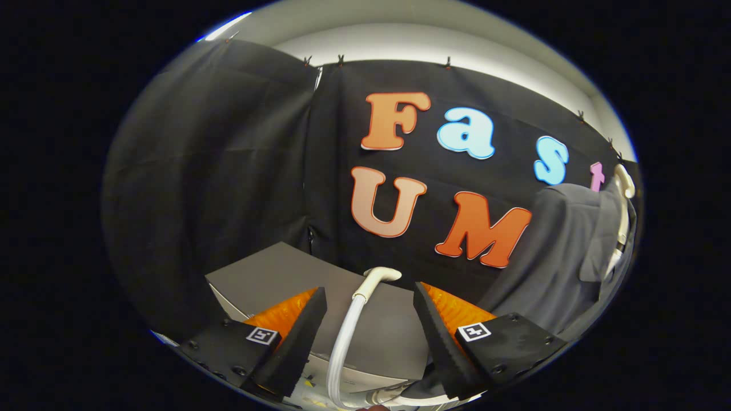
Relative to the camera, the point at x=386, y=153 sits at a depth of 785 mm.
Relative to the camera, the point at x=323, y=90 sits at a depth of 792 mm.
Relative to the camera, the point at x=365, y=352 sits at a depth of 258 mm.
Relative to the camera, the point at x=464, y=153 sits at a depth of 670 mm.
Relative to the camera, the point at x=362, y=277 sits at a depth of 517 mm.
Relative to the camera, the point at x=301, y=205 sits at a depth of 942 mm.
